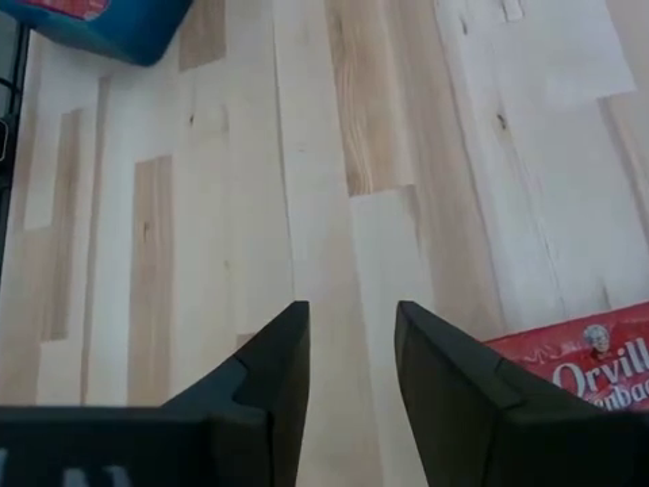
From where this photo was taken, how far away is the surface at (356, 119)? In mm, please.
around 303 millimeters

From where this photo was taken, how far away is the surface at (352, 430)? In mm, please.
around 245 millimeters

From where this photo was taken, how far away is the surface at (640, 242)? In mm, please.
around 232 millimeters

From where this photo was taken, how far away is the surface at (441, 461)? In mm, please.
around 78 millimeters

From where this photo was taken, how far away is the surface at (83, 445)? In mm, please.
around 34 millimeters

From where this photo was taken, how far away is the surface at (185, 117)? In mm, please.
around 350 millimeters

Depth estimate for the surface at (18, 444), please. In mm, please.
around 34 millimeters

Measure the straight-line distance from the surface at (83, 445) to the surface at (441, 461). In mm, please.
around 63 millimeters

